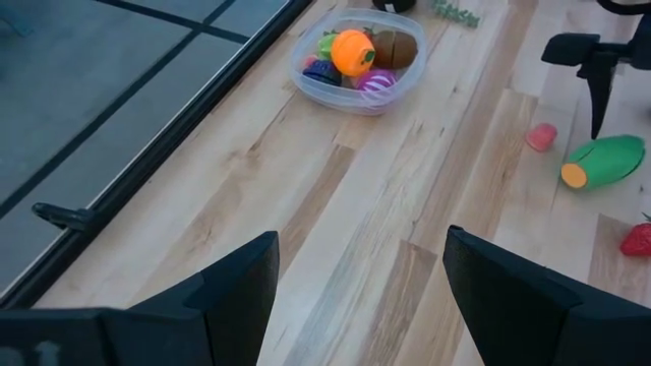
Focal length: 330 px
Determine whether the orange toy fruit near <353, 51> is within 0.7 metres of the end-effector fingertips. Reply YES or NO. YES
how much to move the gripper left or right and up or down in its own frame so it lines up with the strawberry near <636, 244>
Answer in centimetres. Right 27.8 centimetres, then down 10.0 centimetres
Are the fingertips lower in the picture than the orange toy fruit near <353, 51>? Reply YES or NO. YES
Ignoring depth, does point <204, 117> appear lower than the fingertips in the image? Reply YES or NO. NO
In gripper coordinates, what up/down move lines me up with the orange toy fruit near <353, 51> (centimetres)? Up 7.4 centimetres
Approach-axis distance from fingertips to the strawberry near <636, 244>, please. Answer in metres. 0.174 metres
